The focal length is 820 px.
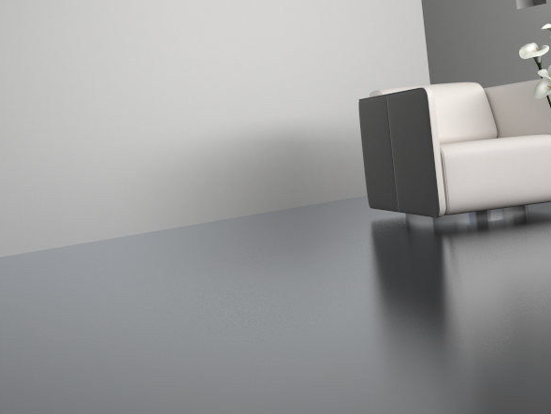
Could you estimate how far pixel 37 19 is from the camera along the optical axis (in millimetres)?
4519

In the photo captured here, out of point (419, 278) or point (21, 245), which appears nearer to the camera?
point (419, 278)

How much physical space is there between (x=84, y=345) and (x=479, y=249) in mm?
1574

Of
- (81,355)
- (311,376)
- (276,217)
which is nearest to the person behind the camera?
(311,376)

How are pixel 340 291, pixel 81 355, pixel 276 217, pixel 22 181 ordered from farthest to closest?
pixel 276 217 → pixel 22 181 → pixel 340 291 → pixel 81 355

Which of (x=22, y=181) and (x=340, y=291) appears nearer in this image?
(x=340, y=291)

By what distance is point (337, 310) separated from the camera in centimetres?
233

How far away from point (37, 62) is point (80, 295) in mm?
1999

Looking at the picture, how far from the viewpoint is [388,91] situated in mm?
4473

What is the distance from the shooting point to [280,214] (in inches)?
209

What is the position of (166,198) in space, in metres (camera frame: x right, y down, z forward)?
(-0.66, -0.06, 5.09)

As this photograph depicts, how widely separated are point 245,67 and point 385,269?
286 cm

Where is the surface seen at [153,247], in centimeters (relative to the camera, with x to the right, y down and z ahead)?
(-61, 20, 420)

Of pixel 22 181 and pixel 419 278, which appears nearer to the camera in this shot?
pixel 419 278

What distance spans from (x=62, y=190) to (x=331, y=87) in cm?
222

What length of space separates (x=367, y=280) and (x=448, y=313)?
59 cm

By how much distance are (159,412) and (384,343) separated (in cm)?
57

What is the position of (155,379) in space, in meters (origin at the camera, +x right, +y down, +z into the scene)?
(-0.25, 0.36, 1.83)

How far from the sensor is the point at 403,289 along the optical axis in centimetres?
253

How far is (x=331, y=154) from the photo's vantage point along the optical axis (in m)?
5.98

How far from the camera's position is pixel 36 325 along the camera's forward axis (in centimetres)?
253

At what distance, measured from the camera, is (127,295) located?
2.90 m

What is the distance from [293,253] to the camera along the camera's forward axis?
3.52 m
